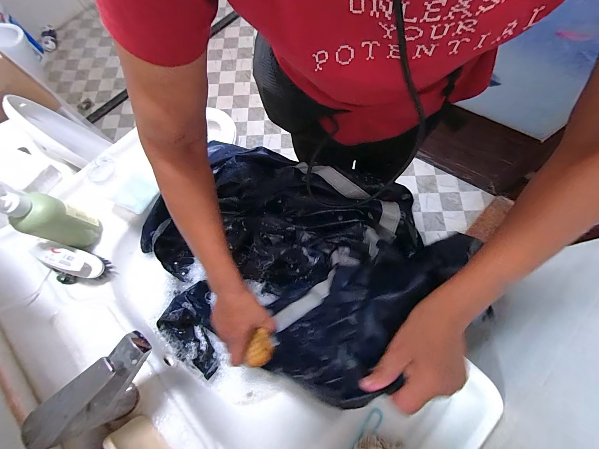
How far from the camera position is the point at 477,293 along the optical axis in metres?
0.26

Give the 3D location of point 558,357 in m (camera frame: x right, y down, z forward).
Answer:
(0.354, 0.183, 0.348)

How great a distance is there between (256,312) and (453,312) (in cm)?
28.1

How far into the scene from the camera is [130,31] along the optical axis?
20.3 cm

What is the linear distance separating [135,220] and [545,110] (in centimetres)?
130.6

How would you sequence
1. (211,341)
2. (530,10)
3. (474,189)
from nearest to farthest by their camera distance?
1. (530,10)
2. (211,341)
3. (474,189)

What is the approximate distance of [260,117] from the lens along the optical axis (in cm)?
163.2

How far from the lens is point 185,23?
0.21 meters

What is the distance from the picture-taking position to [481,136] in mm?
1530

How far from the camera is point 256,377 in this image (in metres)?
0.50

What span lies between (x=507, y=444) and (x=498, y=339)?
195 mm

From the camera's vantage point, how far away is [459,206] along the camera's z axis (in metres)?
1.34

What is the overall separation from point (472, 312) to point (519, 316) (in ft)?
1.00

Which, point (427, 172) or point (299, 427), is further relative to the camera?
point (427, 172)

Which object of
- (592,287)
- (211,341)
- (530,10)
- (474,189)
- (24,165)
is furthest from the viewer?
(474,189)

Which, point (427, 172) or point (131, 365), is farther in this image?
point (427, 172)

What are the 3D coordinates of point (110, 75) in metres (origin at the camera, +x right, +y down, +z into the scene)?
(-1.364, -1.079, 1.845)

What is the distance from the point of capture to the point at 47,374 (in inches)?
15.09

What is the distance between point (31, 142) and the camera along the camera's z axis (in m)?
0.73

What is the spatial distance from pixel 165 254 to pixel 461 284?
526 mm

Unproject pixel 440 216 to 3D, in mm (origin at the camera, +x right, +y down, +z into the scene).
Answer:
(747, -39, 1345)

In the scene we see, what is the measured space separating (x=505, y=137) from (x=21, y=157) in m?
2.12

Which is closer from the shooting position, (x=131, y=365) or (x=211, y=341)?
(x=131, y=365)
